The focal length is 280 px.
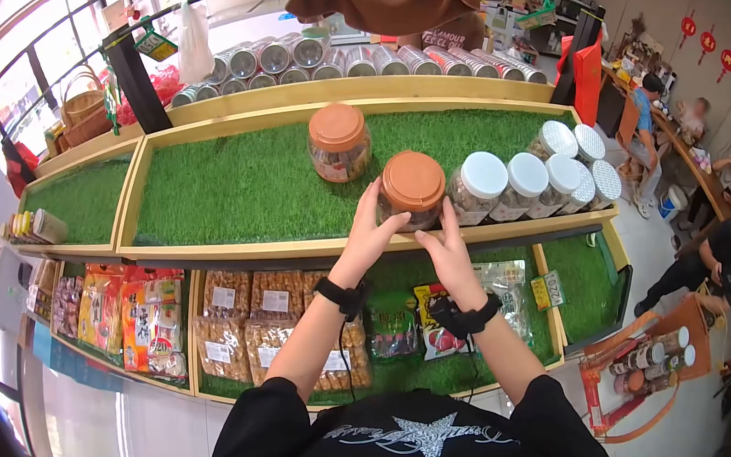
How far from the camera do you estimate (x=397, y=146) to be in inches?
22.48

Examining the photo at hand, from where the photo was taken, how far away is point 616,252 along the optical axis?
0.91 metres

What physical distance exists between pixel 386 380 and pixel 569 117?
901mm

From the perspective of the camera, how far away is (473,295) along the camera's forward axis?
1.097 feet

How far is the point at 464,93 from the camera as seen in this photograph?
64.6cm

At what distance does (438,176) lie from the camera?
412mm

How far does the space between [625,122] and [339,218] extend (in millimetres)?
2706

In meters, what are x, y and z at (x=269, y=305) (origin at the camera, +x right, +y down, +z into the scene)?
(-0.284, 0.230, 0.780)

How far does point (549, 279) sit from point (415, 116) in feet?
2.22

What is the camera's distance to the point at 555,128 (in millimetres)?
472

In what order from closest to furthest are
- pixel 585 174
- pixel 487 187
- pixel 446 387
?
pixel 487 187
pixel 585 174
pixel 446 387

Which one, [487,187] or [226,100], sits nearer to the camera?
[487,187]

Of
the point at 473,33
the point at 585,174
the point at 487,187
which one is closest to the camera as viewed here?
the point at 487,187

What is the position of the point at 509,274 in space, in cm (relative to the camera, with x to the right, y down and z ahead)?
(46.9, 15.9, 83.2)

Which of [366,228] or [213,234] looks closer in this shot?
[366,228]

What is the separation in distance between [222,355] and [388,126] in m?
0.77

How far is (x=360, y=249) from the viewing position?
0.36 meters

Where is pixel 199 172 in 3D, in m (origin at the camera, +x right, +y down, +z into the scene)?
(-0.391, -0.122, 0.567)

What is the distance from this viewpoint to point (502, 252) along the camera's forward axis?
88.1 cm

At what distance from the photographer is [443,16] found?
16.29 inches

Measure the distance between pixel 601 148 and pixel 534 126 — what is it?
0.19 meters

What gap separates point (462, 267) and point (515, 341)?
13.4cm

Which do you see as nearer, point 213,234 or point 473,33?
point 213,234
